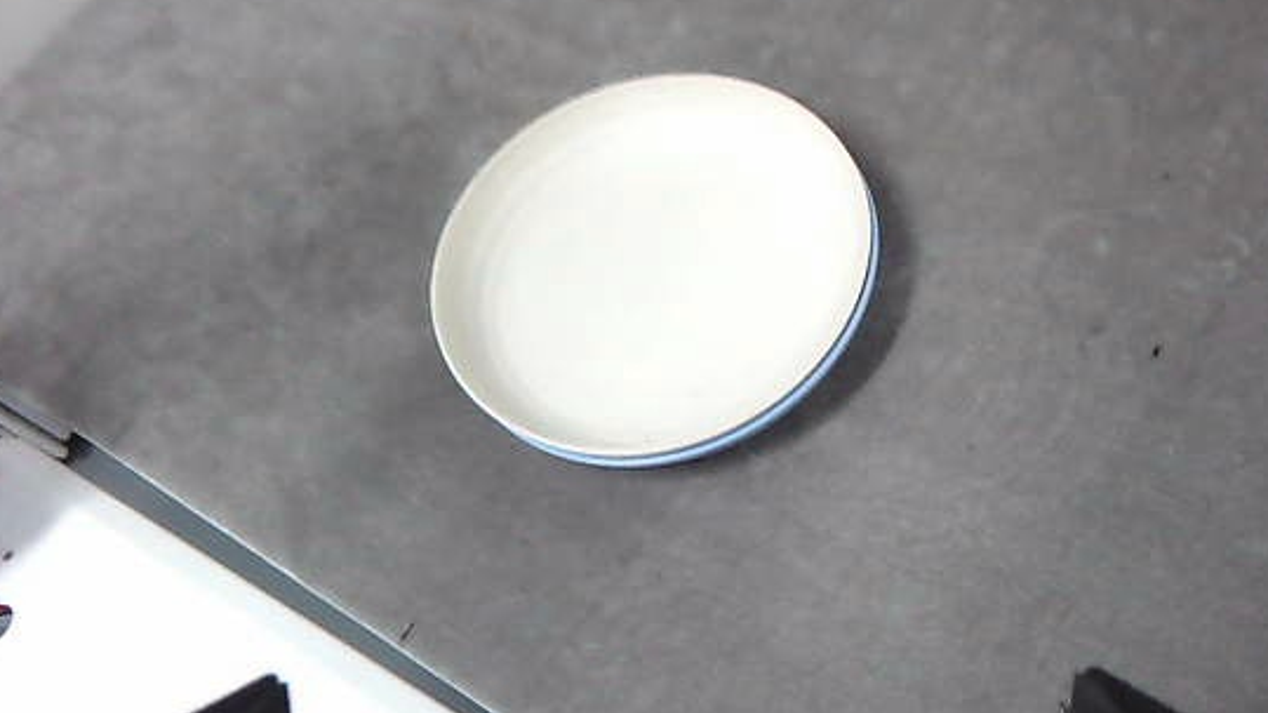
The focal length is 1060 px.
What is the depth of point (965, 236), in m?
0.469
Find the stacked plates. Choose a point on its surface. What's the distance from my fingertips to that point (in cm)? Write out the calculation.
Where the fingertips would meet: pixel (688, 705), depth ≈ 12.3 cm
Stacked plates: pixel (657, 269), depth ≈ 50.0 cm
Ahead = object depth - fingertip depth = 50.0 - 12.3 = 37.7 cm
Right of the fingertips ≈ -1.2 cm
Down from the fingertips ≈ -11.5 cm
Distance = sqrt(ahead^2 + right^2 + down^2) = sqrt(37.7^2 + (-1.2)^2 + (-11.5)^2) = 39.4 cm
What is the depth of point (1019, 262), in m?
0.455
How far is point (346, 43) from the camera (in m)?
0.660
